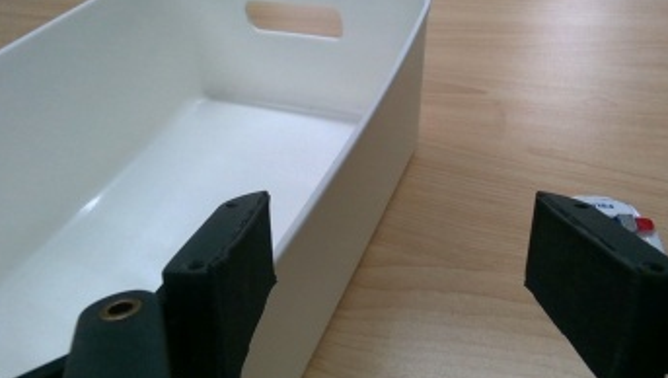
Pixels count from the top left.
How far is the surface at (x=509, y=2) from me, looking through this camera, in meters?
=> 0.379 m
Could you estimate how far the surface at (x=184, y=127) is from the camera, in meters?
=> 0.320 m
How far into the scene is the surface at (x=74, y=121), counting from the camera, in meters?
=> 0.266 m
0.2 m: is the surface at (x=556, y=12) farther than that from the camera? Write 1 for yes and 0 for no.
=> 1
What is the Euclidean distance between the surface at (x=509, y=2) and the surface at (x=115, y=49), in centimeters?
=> 32.6 cm
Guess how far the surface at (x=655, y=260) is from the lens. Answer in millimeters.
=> 65 mm
